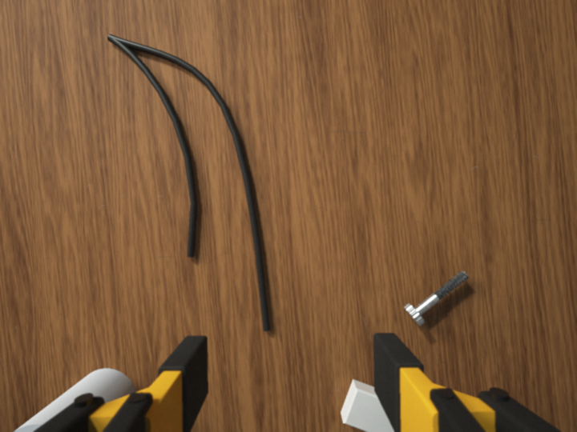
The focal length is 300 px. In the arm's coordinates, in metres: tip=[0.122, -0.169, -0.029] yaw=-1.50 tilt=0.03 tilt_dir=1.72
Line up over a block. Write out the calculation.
Block: at (365, 410)
Spot straight below the gripper: (292, 314)
Error right in the picture ≈ 0.044 m
Error up in the picture ≈ -0.055 m
Picture right, in the arm's axes = (cos(yaw), sin(yaw)) = (cos(-1.50), sin(-1.50)) = (0.071, -0.997)
Picture up, in the arm's axes = (-sin(yaw), cos(yaw)) = (0.997, 0.071)
Move = error right · picture right + error up · picture up = 0.044 · (0.071, -0.997) + (-0.055) · (0.997, 0.071) = (-0.052, -0.048) m
New position = tip + move = (0.122, -0.169) + (-0.052, -0.048) = (0.070, -0.217) m
Distance to move = √((-0.052)² + (-0.048)²) = 0.071 m
Already lined up (within 0.02 m)? 0.071 ≥ 0.02, so no
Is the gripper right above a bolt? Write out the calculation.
Bolt: at (434, 298)
Spot straight below the gripper: (292, 314)
Error right in the picture ≈ 0.089 m
Error up in the picture ≈ 0.013 m
Picture right, in the arm's axes = (cos(yaw), sin(yaw)) = (cos(-1.50), sin(-1.50)) = (0.071, -0.997)
Picture up, in the arm's axes = (-sin(yaw), cos(yaw)) = (0.997, 0.071)
Move = error right · picture right + error up · picture up = 0.089 · (0.071, -0.997) + 0.013 · (0.997, 0.071) = (0.019, -0.088) m
New position = tip + move = (0.122, -0.169) + (0.019, -0.088) = (0.141, -0.257) m
Distance to move = √(0.019² + (-0.088)²) = 0.090 m
Lined up (within 0.02 m)? 0.090 ≥ 0.02, so no
